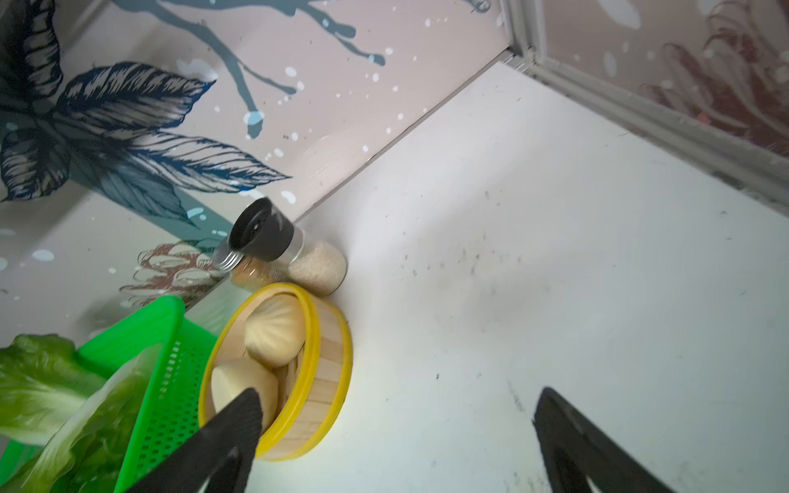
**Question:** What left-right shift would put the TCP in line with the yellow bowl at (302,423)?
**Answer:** left: 87 millimeters

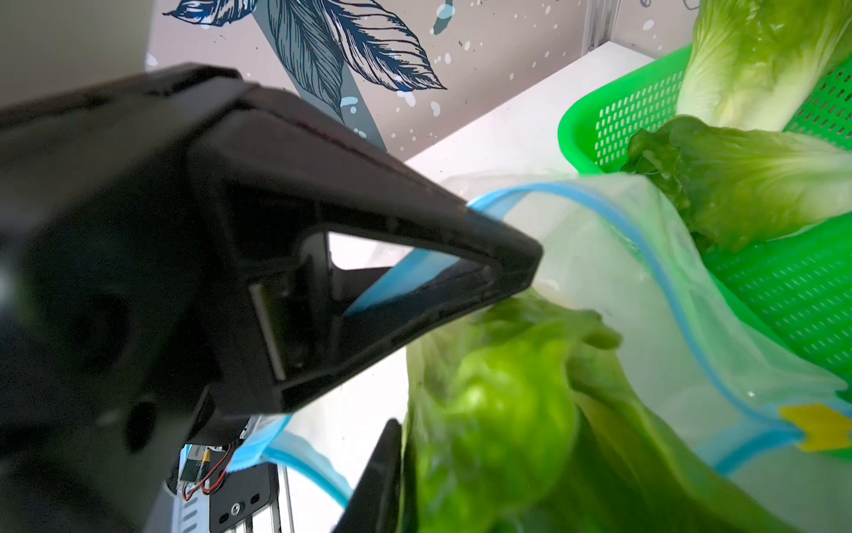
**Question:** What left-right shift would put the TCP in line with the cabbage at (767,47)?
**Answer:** right: 292 millimeters

